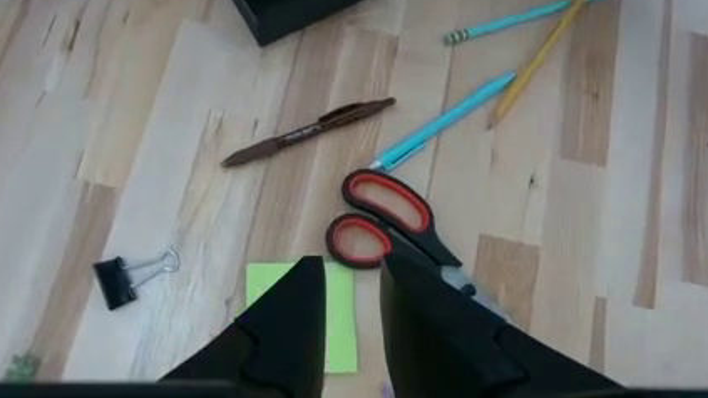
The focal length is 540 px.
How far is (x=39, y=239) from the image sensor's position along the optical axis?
37.4cm

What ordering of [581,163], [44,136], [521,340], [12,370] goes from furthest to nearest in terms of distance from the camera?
[581,163] > [44,136] > [12,370] > [521,340]

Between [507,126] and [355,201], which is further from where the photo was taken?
[507,126]

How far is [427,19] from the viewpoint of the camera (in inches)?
17.93

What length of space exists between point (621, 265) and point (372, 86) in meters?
0.23

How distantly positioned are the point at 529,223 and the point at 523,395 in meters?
0.38

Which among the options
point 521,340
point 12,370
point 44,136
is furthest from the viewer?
point 44,136

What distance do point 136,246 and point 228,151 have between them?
98 mm

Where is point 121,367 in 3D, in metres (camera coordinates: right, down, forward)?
(-0.160, 0.116, 0.361)

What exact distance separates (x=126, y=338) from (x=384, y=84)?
0.891ft

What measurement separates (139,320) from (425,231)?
0.21 m

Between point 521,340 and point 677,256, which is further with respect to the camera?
point 677,256

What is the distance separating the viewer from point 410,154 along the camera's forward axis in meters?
0.42

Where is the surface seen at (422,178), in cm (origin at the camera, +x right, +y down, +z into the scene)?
(5.1, -1.6, 42.0)

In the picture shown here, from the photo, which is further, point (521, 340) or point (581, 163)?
point (581, 163)

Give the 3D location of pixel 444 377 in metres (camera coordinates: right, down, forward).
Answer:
(0.011, 0.023, 0.071)

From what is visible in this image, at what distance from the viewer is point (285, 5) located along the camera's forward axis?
405mm

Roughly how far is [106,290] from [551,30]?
1.337 feet

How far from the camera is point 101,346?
362 millimetres

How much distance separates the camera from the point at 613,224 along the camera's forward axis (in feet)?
1.41

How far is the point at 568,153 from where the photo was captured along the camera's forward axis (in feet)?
1.44

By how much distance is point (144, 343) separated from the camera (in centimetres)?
36.6

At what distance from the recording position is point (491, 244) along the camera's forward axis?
16.26 inches
